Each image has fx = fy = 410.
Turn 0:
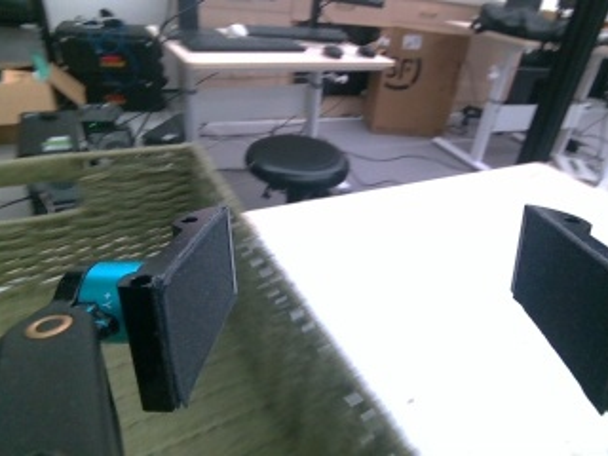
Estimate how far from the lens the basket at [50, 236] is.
About 349 mm.

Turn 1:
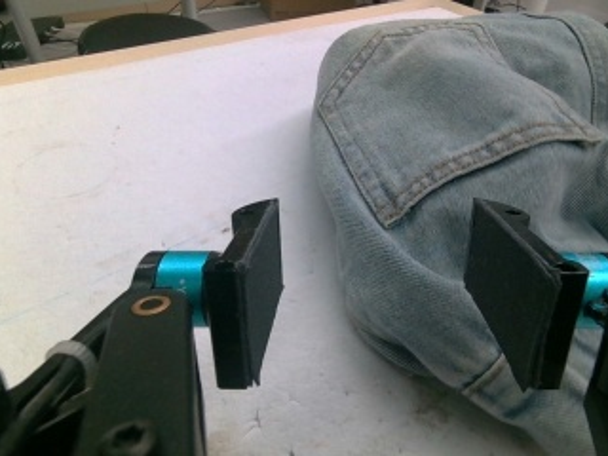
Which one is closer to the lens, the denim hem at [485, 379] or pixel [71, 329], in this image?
The denim hem at [485, 379].

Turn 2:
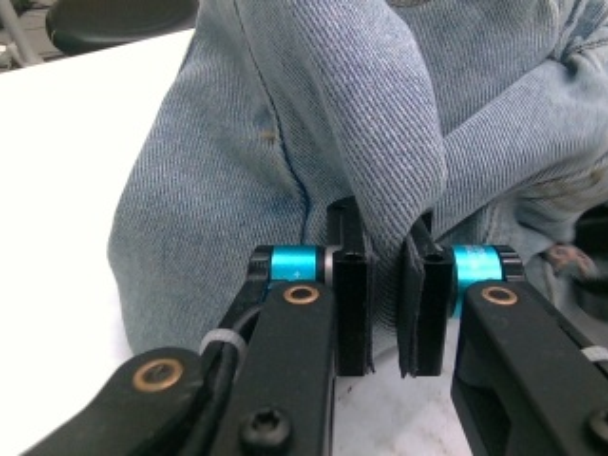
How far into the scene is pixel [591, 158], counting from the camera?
About 126 mm.

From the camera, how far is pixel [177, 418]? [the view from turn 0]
About 283 mm.

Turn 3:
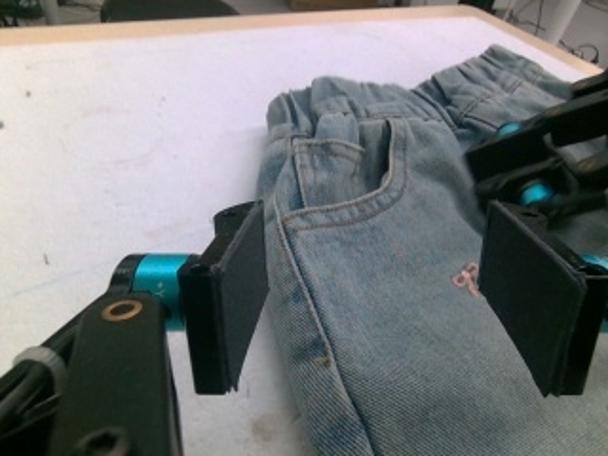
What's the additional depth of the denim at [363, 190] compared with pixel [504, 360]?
About 60 mm.

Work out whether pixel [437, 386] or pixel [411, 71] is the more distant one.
Pixel [411, 71].

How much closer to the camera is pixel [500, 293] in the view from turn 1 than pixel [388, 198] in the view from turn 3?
97 mm.

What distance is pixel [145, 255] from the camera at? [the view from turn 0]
About 385 mm.

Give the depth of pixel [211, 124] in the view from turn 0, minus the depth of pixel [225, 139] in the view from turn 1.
2146 mm.

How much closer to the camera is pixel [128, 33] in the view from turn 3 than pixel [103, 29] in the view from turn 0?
2068 mm.

